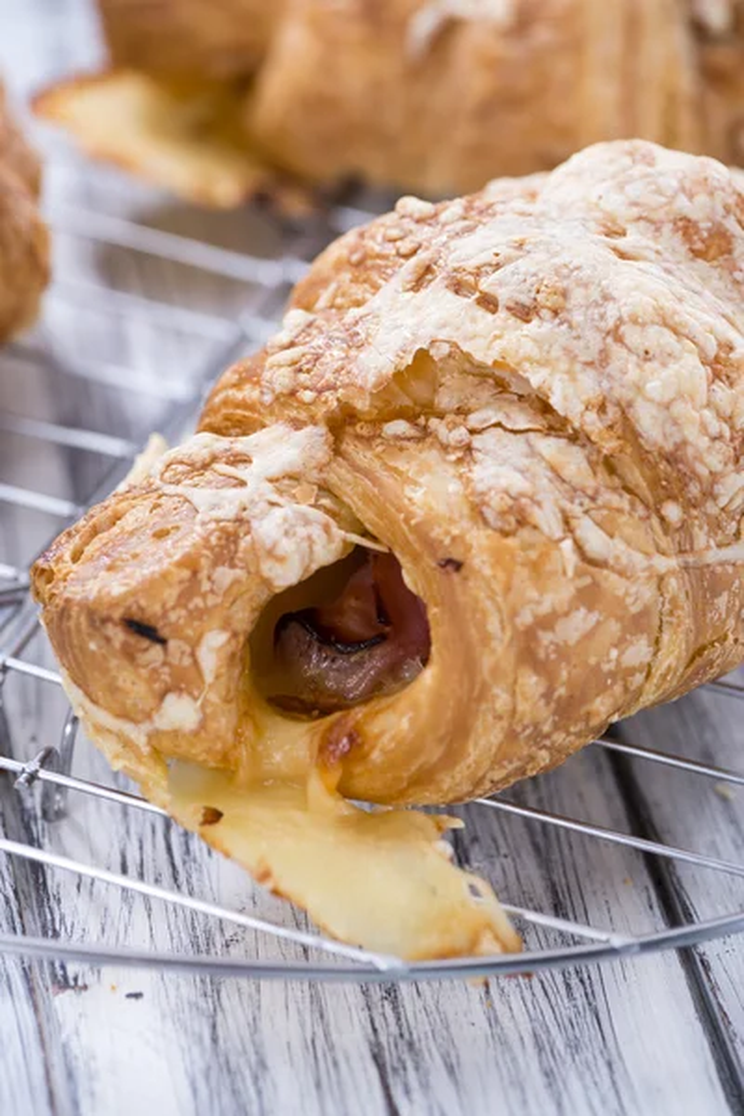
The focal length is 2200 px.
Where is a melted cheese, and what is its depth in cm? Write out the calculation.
Location: (348, 863)
Edges: (170, 782), (519, 945)
Span in pixels = √((519 - 170)² + (945 - 782)²) = 385 px
Actual span ≈ 4.6 cm
Distance from the camera = focal length × actual span / span in pixels = 2200 × 4.6 / 385 = 26.3 cm
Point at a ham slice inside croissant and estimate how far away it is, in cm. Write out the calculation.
Location: (352, 642)
Edges: (274, 704), (413, 594)
Span in pixels = √((413 - 274)² + (704 - 594)²) = 177 px
Actual span ≈ 2.3 cm
Distance from the camera = focal length × actual span / span in pixels = 2200 × 2.3 / 177 = 28.6 cm
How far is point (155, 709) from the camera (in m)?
0.268
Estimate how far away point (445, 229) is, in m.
0.293
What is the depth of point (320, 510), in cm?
27.3
